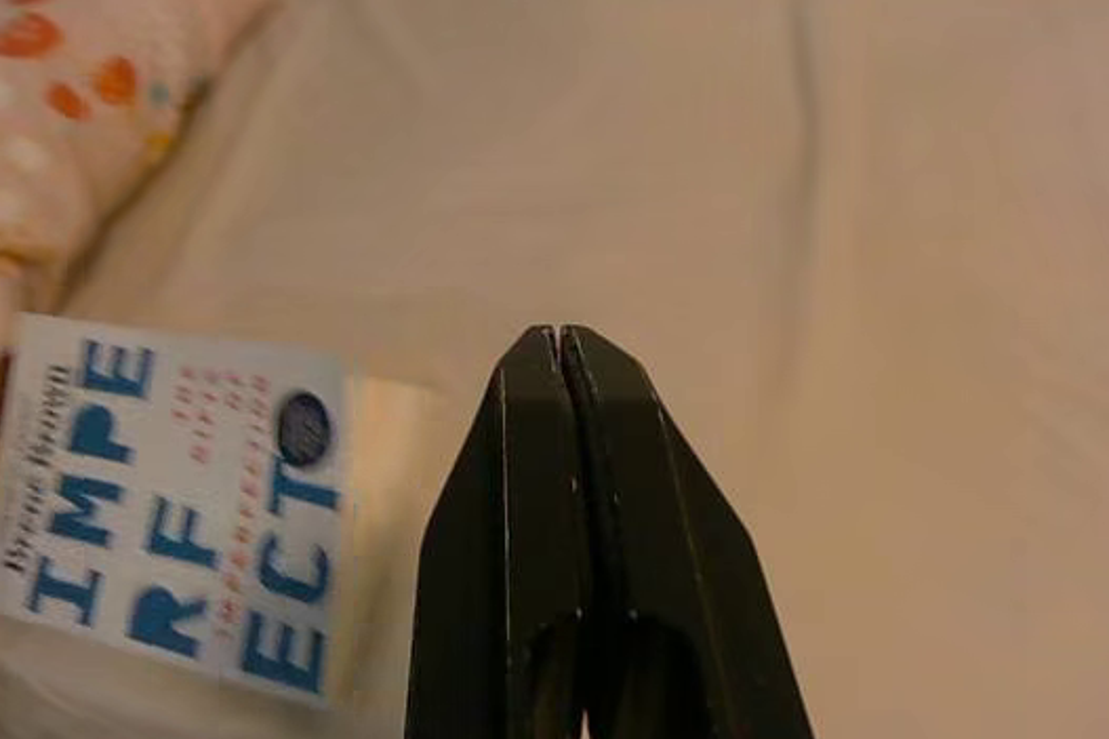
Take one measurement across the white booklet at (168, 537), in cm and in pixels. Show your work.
Actual size ≈ 14.1 cm
Edge pixels: (149, 656), (200, 340)
Size in the image = √((200 − 149)² + (656 − 340)²) = 320 px
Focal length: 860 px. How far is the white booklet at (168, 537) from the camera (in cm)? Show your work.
Distance from the camera = focal length × actual size ÷ size in the image = 860 × 14.1 ÷ 320 = 37.9 cm
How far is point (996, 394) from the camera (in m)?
0.399
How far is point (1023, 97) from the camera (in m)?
0.532
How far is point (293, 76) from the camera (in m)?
0.642
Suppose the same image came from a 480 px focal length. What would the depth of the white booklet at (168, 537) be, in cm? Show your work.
Distance from the camera = focal length × actual size ÷ size in the image = 480 × 14.1 ÷ 320 = 21.1 cm
